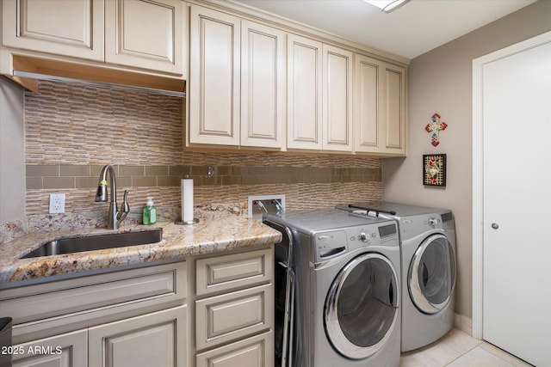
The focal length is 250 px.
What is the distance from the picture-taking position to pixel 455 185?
2.08m

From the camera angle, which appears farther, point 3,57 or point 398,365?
point 398,365

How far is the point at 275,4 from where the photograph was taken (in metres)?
1.60

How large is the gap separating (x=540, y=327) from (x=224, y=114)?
2494 mm

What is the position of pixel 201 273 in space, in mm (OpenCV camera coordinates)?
(-367, 445, 1212)

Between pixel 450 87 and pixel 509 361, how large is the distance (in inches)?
82.7

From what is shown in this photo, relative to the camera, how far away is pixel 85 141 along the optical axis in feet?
5.03

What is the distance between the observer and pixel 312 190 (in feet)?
7.64

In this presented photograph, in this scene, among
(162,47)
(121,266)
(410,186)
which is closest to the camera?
(121,266)

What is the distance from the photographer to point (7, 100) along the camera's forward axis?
4.05 ft

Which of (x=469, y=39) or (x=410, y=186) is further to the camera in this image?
(x=410, y=186)

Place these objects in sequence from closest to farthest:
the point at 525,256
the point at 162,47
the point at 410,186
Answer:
1. the point at 162,47
2. the point at 525,256
3. the point at 410,186

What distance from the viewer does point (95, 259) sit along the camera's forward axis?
99 centimetres

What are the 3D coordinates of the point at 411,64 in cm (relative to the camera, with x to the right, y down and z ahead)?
(133, -116, 241)

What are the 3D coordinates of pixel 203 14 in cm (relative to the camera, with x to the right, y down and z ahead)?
(-44, -103, 150)

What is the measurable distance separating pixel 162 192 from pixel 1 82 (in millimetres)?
946

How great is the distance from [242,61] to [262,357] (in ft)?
5.89

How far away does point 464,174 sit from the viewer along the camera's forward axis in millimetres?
2010

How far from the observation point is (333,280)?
54.2 inches

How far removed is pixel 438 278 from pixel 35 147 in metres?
2.88

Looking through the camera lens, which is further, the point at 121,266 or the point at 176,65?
the point at 176,65

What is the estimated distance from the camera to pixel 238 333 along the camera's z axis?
4.26ft

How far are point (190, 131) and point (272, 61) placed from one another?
766 mm
